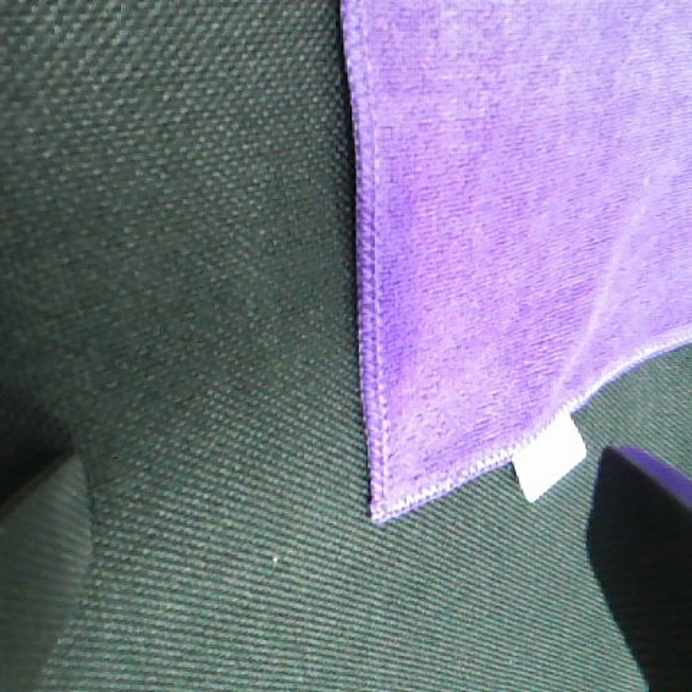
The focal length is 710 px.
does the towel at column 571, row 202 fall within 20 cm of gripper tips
yes
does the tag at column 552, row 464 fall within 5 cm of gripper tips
no
